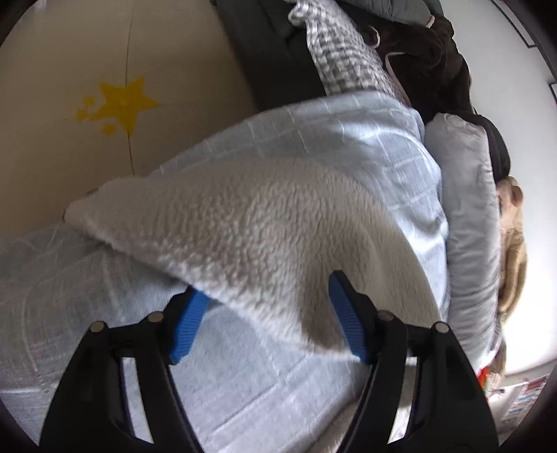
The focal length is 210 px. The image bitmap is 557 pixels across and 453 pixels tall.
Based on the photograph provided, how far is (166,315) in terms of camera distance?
0.244 ft

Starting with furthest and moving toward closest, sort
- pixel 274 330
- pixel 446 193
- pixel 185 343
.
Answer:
pixel 446 193 → pixel 274 330 → pixel 185 343

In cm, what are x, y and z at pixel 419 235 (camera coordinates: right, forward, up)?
(22.4, 26.7, -1.6)

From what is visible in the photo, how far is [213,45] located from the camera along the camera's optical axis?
1.691 feet

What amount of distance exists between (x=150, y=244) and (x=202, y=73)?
24.93 inches

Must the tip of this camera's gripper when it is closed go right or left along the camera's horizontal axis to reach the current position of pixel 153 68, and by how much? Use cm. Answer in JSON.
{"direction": "left", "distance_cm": 32.9}

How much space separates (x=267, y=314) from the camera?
0.341 ft

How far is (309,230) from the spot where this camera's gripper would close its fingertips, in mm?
40

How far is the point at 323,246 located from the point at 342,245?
0.57 inches

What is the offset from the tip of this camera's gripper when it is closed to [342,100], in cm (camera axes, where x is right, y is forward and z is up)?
(11.8, 16.6, 23.7)

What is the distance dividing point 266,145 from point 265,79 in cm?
36.4

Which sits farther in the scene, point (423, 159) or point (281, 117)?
point (423, 159)

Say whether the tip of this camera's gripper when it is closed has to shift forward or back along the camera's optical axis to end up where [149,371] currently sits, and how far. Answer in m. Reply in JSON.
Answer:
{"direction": "back", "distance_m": 0.084}

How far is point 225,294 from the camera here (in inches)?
3.82

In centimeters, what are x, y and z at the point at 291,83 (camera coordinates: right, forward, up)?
(4.8, 41.6, 32.2)

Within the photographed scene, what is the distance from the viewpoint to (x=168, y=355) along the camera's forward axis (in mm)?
60

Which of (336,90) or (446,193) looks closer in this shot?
(336,90)

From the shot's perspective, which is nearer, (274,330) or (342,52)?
(274,330)

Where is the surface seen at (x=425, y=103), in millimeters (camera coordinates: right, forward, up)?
(499, 473, 387)

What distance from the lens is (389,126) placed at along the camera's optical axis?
0.30m

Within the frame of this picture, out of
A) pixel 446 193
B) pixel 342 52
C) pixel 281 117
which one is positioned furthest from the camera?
pixel 446 193

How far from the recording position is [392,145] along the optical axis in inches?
11.76

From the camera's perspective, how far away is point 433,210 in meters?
0.32

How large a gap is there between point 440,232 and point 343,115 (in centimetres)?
28.9

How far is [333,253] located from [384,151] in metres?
0.25

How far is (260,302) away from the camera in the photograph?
10.2 centimetres
